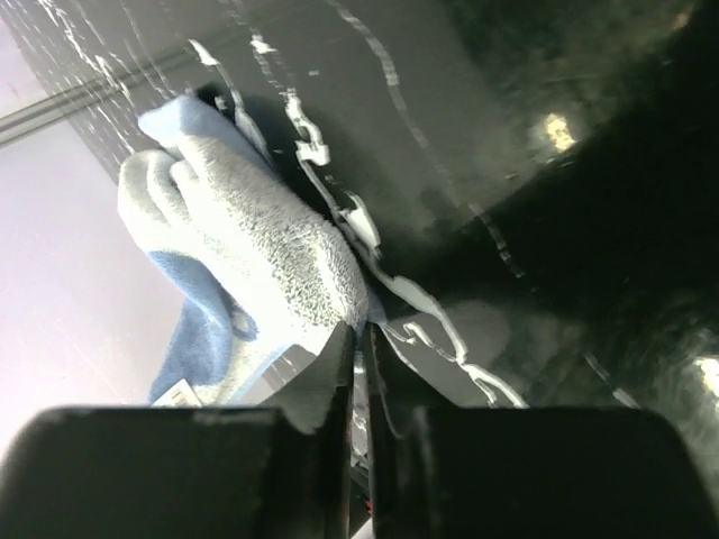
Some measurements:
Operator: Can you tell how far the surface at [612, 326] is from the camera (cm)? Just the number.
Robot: 8.5
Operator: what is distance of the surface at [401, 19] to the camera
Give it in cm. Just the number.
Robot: 8.0
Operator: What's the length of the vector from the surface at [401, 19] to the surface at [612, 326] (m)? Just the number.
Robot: 0.071
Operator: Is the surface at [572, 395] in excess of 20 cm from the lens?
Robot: nope
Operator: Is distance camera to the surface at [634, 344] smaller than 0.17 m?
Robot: yep
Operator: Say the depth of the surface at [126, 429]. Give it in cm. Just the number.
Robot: 3.3
